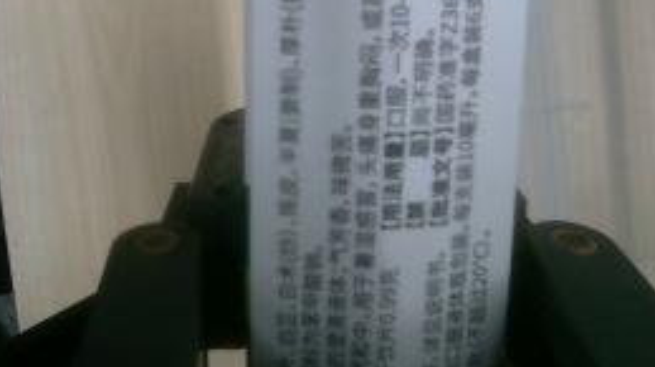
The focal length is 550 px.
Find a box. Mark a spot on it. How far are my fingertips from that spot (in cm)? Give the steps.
Where the fingertips would meet: pixel (323, 145), depth ≈ 11.2 cm
Box: pixel (390, 1), depth ≈ 5.9 cm
Ahead = object depth − fingertip depth = 5.9 − 11.2 = -5.3 cm
Right of the fingertips ≈ 0.3 cm
Down from the fingertips ≈ -1.9 cm
Total distance = √(ahead² + right² + down²) = √((-5.3)² + 0.3² + (-1.9)²) = 5.6 cm
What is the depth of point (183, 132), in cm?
26.4
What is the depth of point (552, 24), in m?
0.274
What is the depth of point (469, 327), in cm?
6.9
